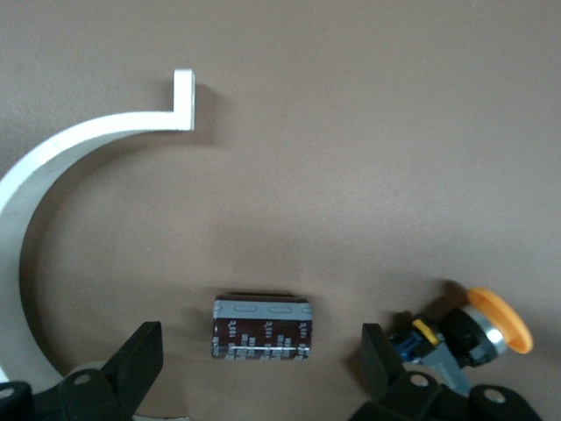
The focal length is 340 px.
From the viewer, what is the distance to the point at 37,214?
15.7 centimetres

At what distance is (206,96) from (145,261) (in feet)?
0.282

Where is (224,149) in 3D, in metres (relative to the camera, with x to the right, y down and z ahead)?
(-0.029, -0.032, 0.168)

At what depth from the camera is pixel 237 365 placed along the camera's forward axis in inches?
7.02

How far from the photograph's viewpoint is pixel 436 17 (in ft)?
0.582

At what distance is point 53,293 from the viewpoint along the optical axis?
161 millimetres

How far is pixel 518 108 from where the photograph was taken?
188 mm

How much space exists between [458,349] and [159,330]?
149mm

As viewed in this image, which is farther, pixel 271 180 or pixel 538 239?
pixel 538 239

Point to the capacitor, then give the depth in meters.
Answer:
[261, 328], 0.149 meters

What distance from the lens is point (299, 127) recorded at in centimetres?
17.2

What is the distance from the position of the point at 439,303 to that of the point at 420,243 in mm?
37

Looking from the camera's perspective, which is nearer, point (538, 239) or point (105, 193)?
point (105, 193)

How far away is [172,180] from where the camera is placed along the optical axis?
166 millimetres

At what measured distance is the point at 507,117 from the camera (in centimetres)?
18.7

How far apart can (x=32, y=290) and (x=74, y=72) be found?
104 mm

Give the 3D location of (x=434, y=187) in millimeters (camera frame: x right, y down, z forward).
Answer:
(82, -15, 185)

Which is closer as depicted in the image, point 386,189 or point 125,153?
point 125,153
